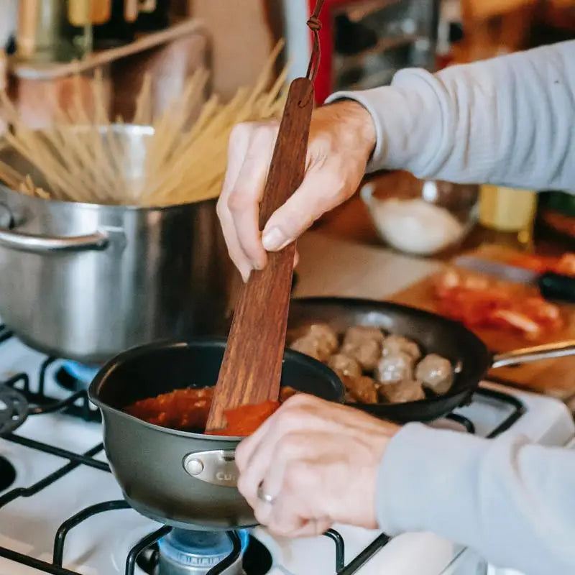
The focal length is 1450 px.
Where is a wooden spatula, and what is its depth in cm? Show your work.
Location: (267, 284)
Edge pixels: (221, 428), (304, 77)
Size in the image = √((304 - 221)² + (428 - 77)²) = 361 px
True size ≈ 25.0 cm
Depth = focal length · true size / size in the image = 1450 · 25.0 / 361 = 100.4 cm
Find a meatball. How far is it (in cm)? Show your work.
Location: (317, 342)
Edge pixels: (290, 346), (336, 338)
Size in the image = √((336 - 290)² + (346 - 338)²) = 47 px
True size ≈ 4.1 cm
Depth = focal length · true size / size in the image = 1450 · 4.1 / 47 = 126.5 cm
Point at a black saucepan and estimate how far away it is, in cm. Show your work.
Location: (181, 455)
Edge pixels: (121, 485), (293, 351)
Size in the image = √((293 - 121)² + (485 - 351)²) = 218 px
True size ≈ 14.6 cm
Depth = focal length · true size / size in the image = 1450 · 14.6 / 218 = 97.1 cm
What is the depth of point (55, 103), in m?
1.373
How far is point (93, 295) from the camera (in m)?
1.129
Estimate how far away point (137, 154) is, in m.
1.265
